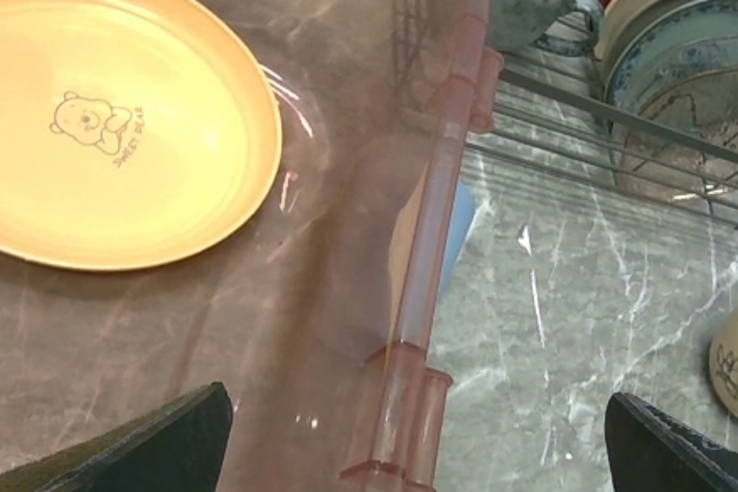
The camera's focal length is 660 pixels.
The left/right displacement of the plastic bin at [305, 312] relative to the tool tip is 74 mm left.
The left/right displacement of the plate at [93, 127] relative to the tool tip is 191 mm left.
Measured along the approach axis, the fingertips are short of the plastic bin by 165 mm.
